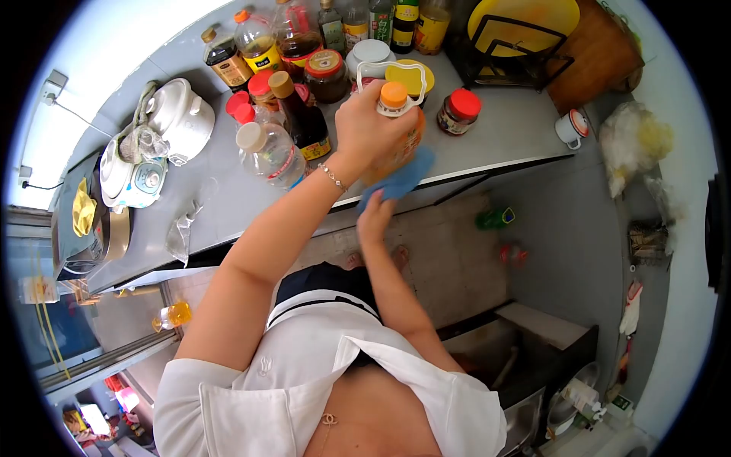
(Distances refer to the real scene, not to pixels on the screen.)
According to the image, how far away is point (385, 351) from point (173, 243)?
679 millimetres

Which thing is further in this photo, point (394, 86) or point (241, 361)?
point (394, 86)

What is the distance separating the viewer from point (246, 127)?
256 mm

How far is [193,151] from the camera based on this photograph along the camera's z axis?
0.50m

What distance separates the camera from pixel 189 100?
382 millimetres

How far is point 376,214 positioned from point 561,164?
0.81m

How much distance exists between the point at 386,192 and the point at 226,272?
0.29 m

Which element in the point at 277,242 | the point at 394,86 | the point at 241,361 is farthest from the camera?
the point at 277,242

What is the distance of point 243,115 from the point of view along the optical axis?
31.6 cm

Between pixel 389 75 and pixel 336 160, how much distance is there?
290 mm

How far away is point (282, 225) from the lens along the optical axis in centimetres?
25.4

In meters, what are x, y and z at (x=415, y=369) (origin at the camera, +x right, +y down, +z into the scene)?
(0.045, 0.126, 0.188)

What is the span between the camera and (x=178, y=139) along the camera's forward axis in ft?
1.38

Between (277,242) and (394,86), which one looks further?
(277,242)

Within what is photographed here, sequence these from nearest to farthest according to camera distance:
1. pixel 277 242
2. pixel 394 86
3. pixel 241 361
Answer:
pixel 241 361 < pixel 394 86 < pixel 277 242

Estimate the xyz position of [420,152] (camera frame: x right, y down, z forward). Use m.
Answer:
(0.103, -0.156, 0.429)

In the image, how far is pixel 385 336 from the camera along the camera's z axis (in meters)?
0.26

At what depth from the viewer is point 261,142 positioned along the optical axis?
0.27 m

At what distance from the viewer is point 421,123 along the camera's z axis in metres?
0.28

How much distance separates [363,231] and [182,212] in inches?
21.45

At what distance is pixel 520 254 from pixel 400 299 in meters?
0.96

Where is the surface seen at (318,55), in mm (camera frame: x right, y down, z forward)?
(-109, -398, 407)
